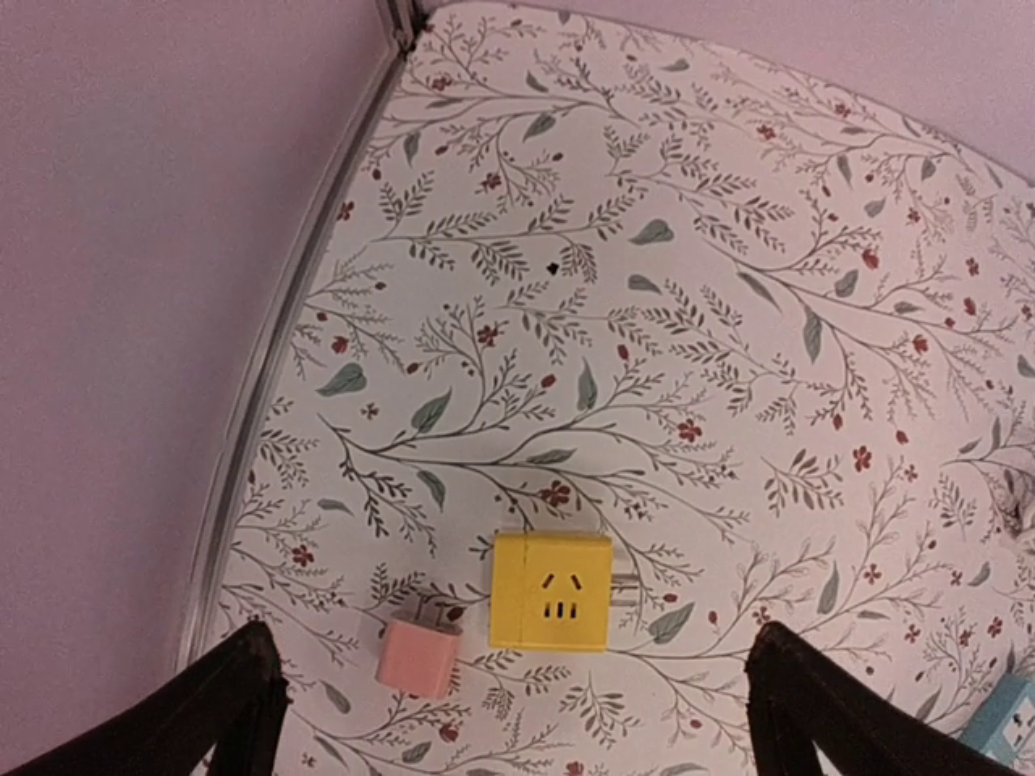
Q1. In the real world, how wide is the yellow cube plug at (553,590)?
A1. 5.8 centimetres.

Q2. i need the depth for the small pink plug at (421,655)
A2. 27.9 centimetres.

Q3. How far is it from the yellow cube plug at (553,590) over to the small pink plug at (421,655)?
A3. 9.1 centimetres.

